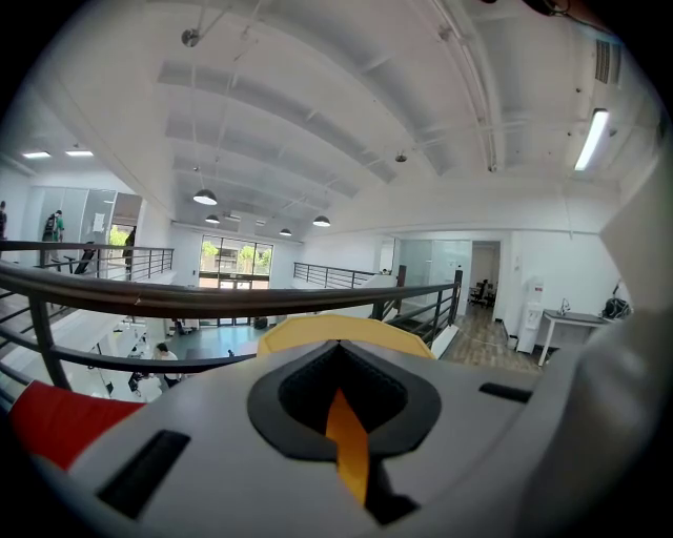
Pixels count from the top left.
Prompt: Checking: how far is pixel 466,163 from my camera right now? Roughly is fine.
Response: 277 centimeters

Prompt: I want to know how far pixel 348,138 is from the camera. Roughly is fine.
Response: 275 centimeters

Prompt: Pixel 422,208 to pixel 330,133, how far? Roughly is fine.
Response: 279 centimeters

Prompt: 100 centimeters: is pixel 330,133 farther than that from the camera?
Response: Yes

